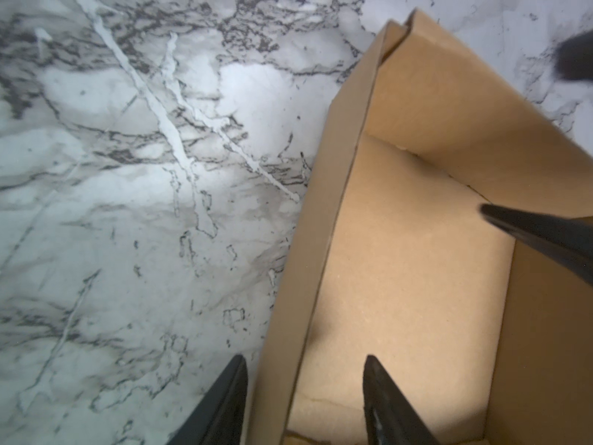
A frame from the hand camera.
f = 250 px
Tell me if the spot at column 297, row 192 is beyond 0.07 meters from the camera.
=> Yes
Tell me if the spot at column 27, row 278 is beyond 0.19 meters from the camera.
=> No
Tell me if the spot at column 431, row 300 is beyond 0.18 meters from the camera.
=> No
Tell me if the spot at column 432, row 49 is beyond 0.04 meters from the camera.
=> Yes
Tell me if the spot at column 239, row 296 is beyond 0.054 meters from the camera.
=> Yes
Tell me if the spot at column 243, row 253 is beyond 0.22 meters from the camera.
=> No
